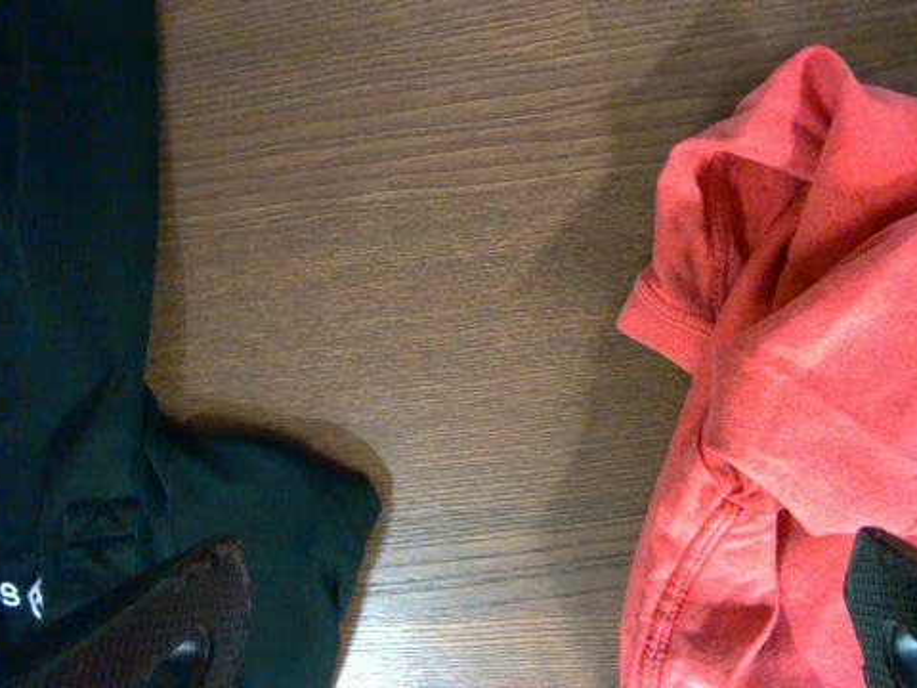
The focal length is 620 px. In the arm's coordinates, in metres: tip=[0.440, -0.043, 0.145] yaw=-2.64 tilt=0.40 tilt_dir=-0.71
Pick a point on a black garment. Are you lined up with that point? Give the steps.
Black garment: at (81, 490)
Where the gripper would land: (606, 397)
Error right in the image ~ -0.218 m
Error up in the image ~ -0.044 m
Image right, in the arm's axes = (cos(yaw), sin(yaw)) = (cos(-2.64), sin(-2.64)) = (-0.877, -0.481)
Image up, in the arm's axes = (-sin(yaw), cos(yaw)) = (0.481, -0.877)
Move = error right * image right + error up * image up = -0.218 * (-0.877, -0.481) + (-0.044) * (0.481, -0.877) = (0.170, 0.143) m
New position = tip + move = (0.440, -0.043) + (0.170, 0.143) = (0.610, 0.100) m
Length of the move = sqrt(0.170**2 + 0.143**2) = 0.222 m
Lined up (within 0.02 m)? 0.222 >= 0.02, so no
